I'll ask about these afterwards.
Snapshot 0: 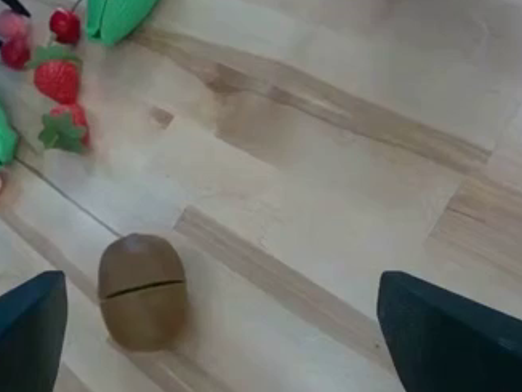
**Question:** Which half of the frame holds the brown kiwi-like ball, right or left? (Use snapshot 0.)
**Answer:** Left

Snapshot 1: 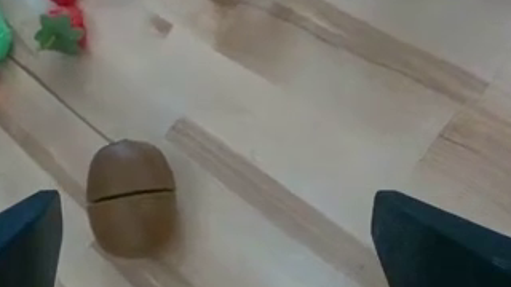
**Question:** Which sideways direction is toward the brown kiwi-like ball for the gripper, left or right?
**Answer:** Left

